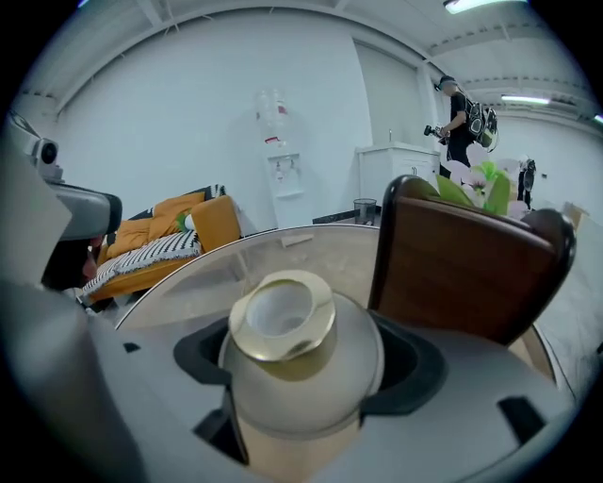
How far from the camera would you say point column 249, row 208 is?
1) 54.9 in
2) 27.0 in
1)

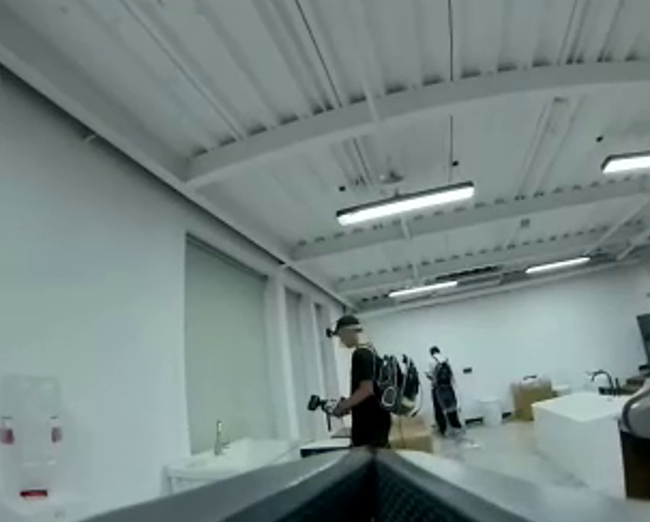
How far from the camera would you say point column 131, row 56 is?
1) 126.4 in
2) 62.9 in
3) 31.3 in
2)

